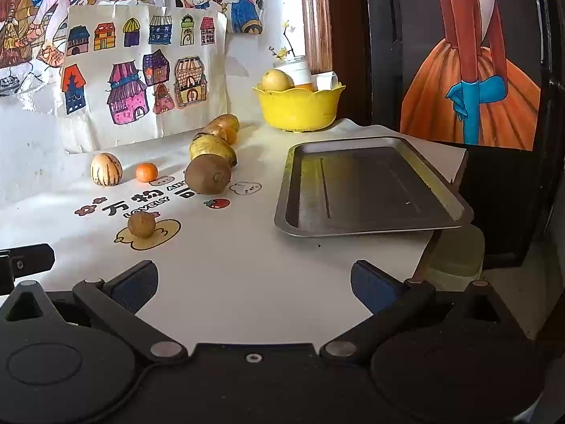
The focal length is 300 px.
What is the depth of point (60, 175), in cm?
42.9
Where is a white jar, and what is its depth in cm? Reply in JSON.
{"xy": [297, 69], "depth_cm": 58.9}
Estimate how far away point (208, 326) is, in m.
0.184
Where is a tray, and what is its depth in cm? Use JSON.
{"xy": [367, 187], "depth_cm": 35.2}
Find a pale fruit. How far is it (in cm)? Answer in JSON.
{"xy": [276, 80], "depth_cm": 56.1}
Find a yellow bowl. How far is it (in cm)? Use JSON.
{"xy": [299, 107], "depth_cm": 58.3}
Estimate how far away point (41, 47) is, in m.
0.345
